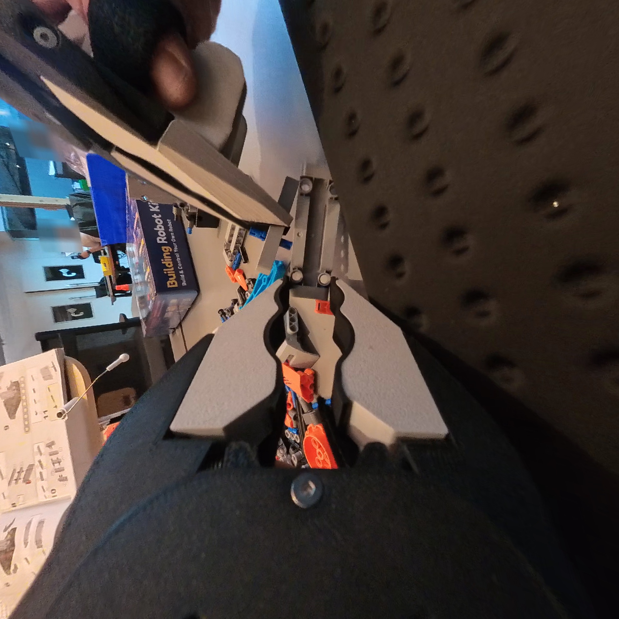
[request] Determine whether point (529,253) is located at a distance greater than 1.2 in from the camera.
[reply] yes
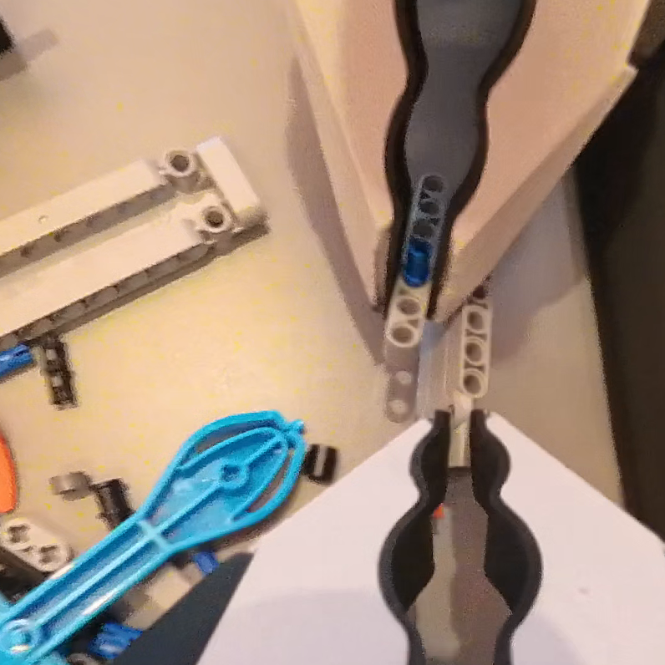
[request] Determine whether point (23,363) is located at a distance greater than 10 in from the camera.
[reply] no
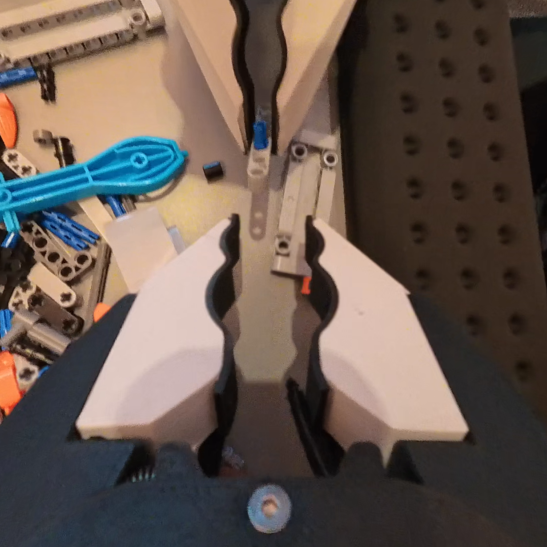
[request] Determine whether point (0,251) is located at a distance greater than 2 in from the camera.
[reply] yes
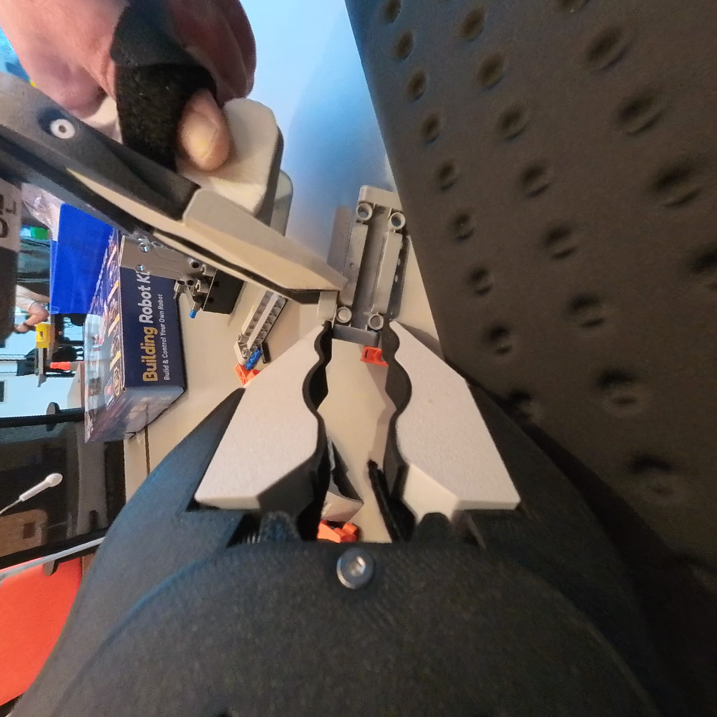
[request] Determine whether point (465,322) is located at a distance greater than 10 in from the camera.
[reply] no
